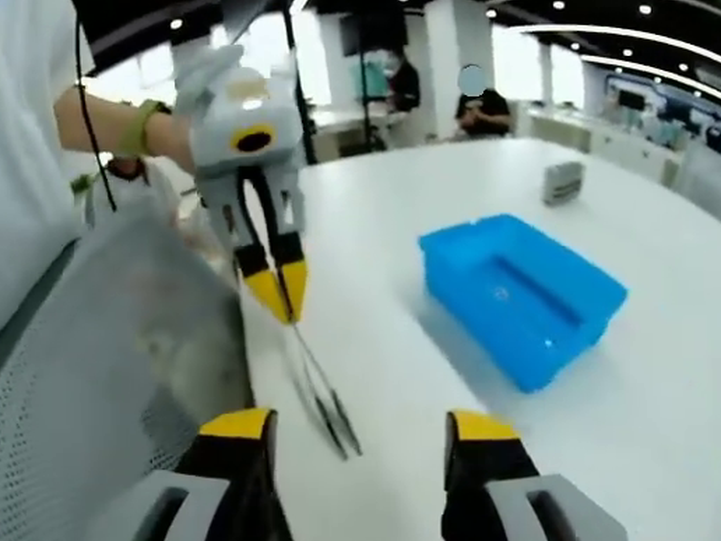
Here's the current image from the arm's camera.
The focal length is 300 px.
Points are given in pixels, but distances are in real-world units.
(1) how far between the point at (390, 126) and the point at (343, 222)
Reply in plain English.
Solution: Between the point at (390, 126) and the point at (343, 222), the distance is 210.5 centimeters.
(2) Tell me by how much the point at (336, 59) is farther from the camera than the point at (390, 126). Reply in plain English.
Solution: From the camera, the point at (336, 59) is more distant than the point at (390, 126) by 119.7 centimeters.
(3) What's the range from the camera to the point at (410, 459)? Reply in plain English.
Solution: The z-distance from the camera to the point at (410, 459) is 15.6 centimeters.
